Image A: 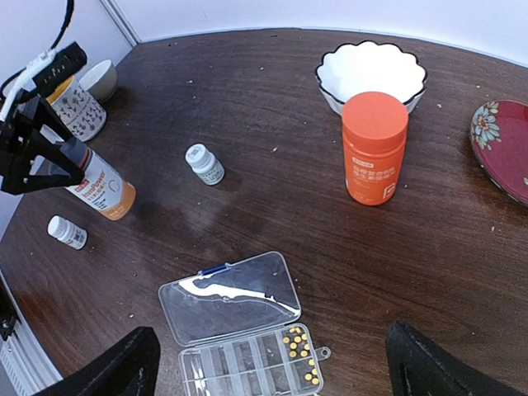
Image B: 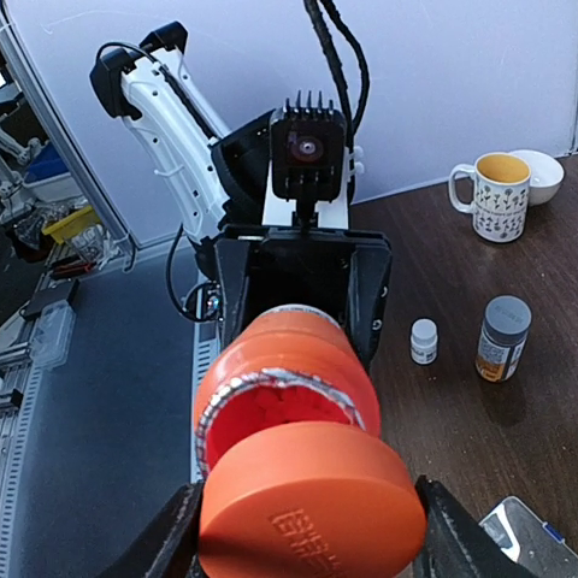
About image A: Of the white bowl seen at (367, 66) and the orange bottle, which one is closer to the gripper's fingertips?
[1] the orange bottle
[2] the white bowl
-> 1
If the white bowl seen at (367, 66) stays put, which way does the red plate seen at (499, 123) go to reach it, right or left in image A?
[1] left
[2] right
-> 1
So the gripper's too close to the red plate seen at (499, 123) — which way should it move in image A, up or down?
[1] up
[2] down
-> 2
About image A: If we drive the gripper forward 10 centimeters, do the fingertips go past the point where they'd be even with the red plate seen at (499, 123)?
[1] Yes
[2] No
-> 2
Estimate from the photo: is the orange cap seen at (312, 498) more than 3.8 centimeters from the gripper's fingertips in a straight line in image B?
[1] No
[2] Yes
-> 1
